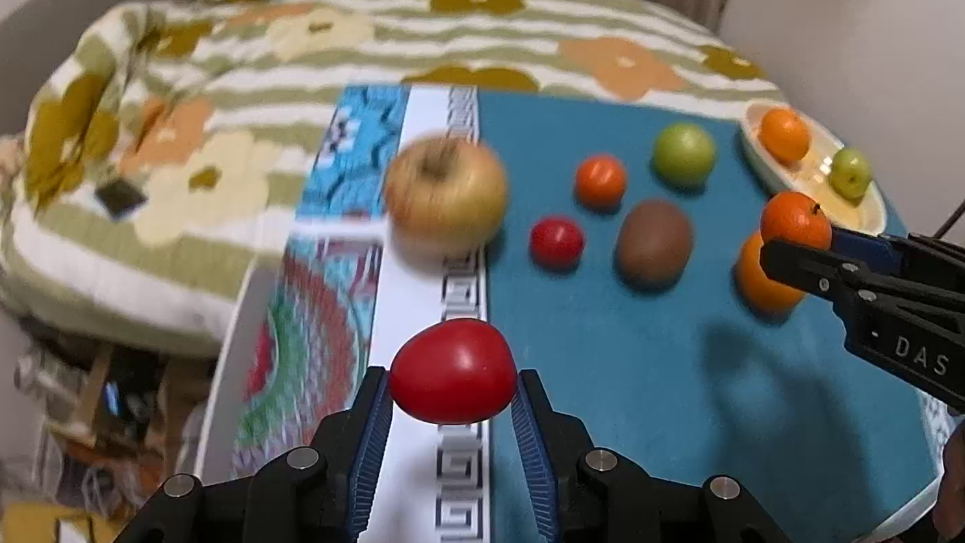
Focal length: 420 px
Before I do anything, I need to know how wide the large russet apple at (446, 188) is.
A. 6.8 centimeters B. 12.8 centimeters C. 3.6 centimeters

A.

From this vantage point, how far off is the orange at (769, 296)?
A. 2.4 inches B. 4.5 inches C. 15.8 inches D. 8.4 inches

D.

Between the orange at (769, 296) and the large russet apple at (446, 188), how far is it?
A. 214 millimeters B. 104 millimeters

A.

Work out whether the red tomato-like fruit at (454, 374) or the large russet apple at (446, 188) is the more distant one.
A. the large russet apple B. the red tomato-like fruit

A.

